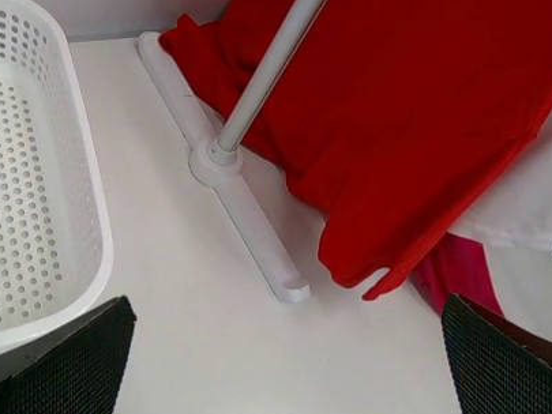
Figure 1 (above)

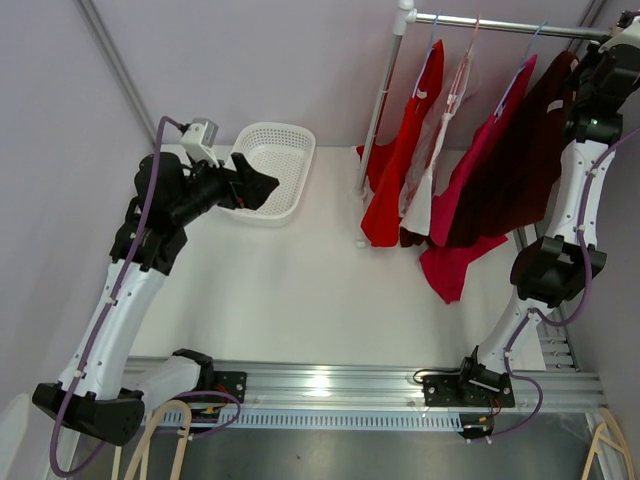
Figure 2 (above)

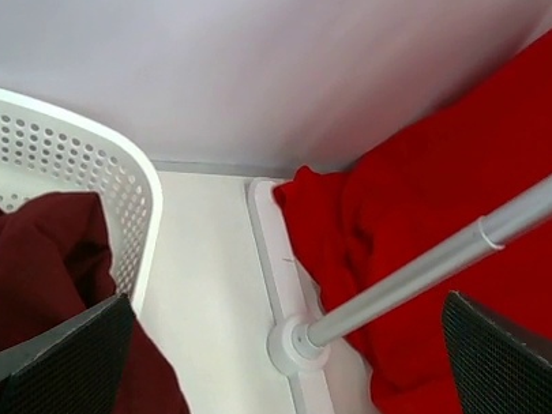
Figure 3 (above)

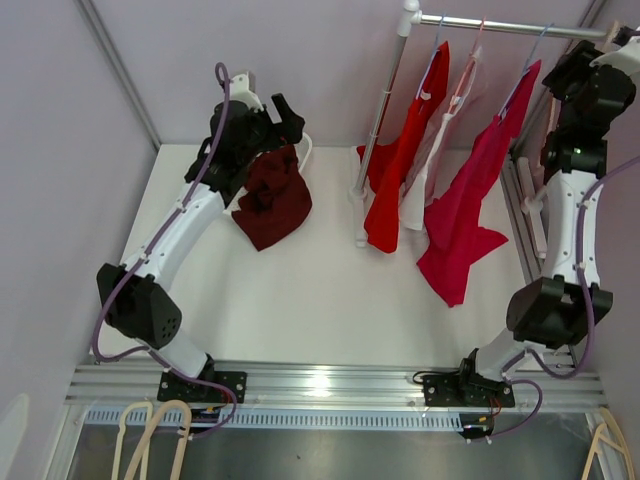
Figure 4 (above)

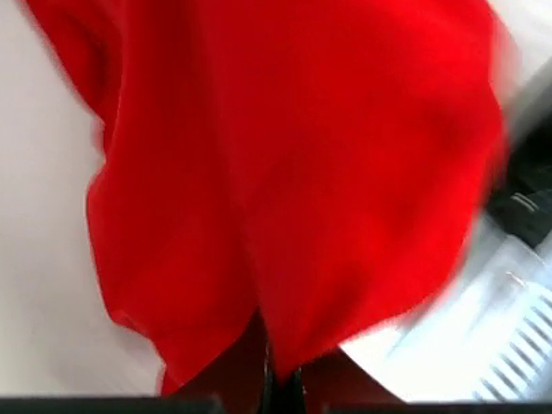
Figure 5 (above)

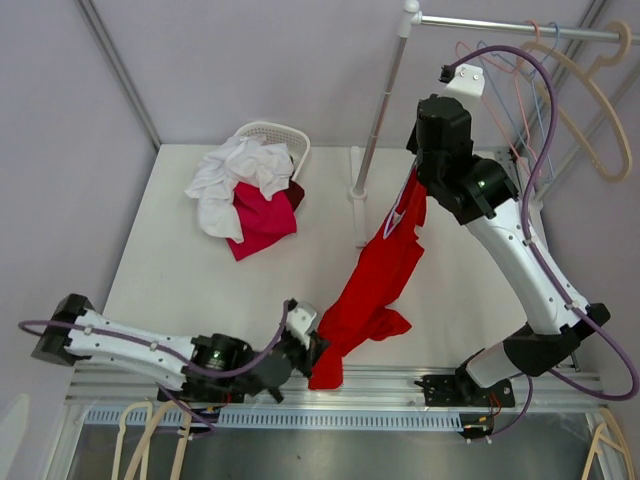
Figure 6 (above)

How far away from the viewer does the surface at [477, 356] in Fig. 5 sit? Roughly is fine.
~33 centimetres.
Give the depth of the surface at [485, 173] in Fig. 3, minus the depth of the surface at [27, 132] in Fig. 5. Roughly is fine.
18 centimetres.
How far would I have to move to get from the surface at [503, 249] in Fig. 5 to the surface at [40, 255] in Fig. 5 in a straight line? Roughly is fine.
~30 centimetres.
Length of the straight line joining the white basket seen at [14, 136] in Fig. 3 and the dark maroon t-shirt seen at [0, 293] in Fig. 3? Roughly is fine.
~19 centimetres.
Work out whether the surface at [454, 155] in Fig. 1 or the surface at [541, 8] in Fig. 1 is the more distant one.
The surface at [454, 155] in Fig. 1.
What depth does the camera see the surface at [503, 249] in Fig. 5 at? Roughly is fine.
~37 centimetres.
